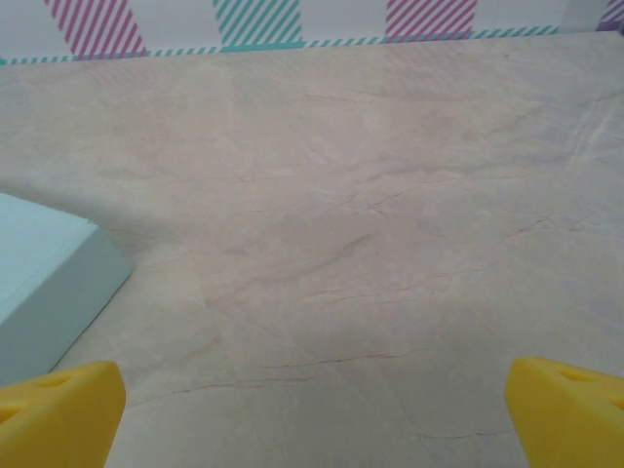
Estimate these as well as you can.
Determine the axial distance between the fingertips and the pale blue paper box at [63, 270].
To be level with the pale blue paper box at [63, 270], the gripper must still advance 7.7 centimeters.
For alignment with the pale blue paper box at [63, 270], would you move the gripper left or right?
From the hand's current position, the pale blue paper box at [63, 270] is to the left.
